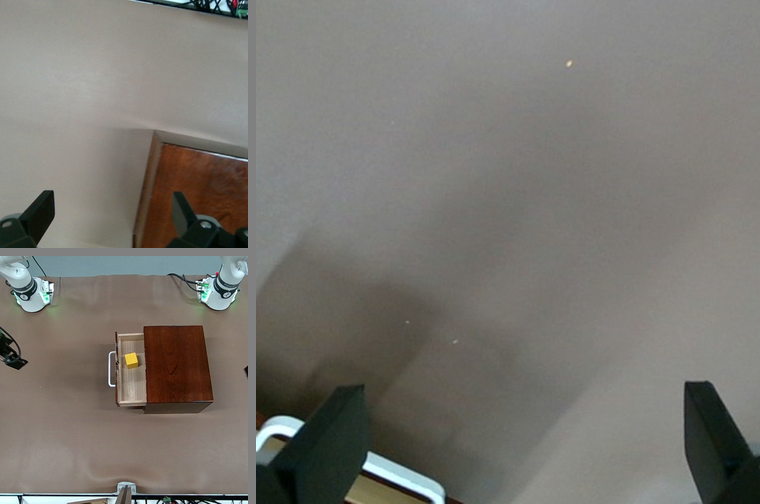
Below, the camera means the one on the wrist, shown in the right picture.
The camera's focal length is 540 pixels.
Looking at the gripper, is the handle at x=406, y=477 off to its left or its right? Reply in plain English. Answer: In this image, the handle at x=406, y=477 sits on the gripper's left.
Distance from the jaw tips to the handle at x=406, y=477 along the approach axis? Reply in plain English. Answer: The remaining forward travel before the fingers are even with the handle at x=406, y=477 is 26.0 cm.
